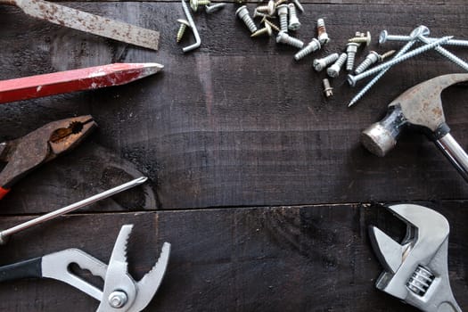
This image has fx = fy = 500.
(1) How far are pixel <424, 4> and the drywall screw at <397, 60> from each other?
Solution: 2.5 in
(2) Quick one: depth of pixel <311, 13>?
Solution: 15.6 in
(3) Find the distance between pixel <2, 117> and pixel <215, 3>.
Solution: 7.1 in
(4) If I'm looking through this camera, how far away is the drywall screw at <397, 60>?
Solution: 15.1 in
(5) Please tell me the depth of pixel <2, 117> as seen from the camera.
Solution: 14.5 in
